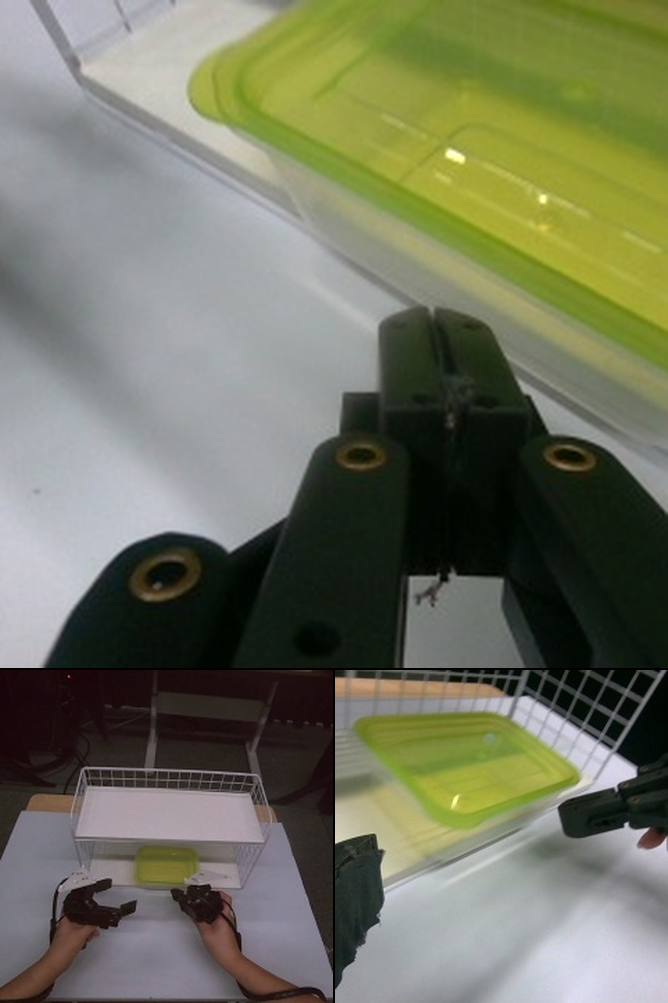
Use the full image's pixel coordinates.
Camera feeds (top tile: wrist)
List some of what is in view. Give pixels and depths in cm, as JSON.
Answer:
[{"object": "container", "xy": [641, 237], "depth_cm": 16.4}]

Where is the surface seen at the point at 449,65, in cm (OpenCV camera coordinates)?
(4.2, -9.7, 21.5)

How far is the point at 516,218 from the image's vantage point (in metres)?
0.175

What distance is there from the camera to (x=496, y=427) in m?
0.077

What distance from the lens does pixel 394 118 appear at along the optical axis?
205mm

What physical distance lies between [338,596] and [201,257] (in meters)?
0.163

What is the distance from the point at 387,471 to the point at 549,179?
0.141 meters

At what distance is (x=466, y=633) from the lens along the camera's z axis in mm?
131

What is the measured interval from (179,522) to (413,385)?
96mm

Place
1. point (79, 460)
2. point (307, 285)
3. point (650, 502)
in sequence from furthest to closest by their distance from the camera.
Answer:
point (307, 285)
point (79, 460)
point (650, 502)

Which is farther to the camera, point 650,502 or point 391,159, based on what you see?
point 391,159

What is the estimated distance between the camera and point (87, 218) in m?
0.220

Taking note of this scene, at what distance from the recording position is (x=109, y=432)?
17.1cm

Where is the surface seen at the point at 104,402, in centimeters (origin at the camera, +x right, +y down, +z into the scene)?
(-6.5, 2.0, 17.7)

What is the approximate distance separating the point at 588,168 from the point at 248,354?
0.118m

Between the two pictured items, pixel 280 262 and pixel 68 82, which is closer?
pixel 280 262

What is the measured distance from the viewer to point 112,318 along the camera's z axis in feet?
0.633

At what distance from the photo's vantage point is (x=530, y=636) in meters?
0.068
